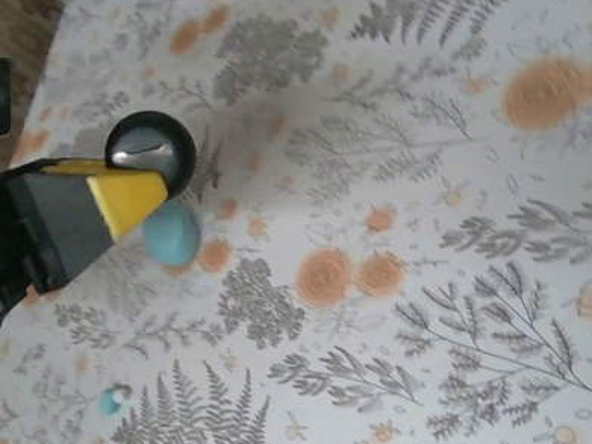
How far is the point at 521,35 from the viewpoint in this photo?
389 millimetres

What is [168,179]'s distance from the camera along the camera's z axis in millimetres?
309

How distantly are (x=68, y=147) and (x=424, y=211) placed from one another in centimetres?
44.7

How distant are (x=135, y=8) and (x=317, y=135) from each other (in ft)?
1.166

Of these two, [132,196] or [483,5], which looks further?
[483,5]

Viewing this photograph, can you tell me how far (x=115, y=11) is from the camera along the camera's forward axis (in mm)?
711

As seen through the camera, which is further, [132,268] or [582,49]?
[132,268]

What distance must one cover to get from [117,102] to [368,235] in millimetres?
367

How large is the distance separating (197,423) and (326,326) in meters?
0.123

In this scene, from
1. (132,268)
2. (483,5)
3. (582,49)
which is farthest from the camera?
(132,268)

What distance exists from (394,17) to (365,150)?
108mm

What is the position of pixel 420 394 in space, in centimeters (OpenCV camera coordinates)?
(7.1, 9.9, 33.7)

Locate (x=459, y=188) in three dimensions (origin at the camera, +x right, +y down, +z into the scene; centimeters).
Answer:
(9.9, -2.0, 37.4)

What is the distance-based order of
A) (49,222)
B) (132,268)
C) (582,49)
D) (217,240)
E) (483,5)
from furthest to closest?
1. (132,268)
2. (217,240)
3. (483,5)
4. (582,49)
5. (49,222)

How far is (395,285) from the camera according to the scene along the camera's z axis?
37.2 centimetres

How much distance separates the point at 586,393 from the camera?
0.293 m

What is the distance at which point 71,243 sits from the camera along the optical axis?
293mm

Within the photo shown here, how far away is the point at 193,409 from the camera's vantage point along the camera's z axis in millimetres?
425

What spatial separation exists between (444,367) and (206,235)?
22.7 cm

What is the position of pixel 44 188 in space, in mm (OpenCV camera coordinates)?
(-125, -17, 287)

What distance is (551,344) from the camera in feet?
1.019

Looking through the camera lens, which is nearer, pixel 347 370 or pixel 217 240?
pixel 347 370

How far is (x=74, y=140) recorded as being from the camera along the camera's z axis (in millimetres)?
661
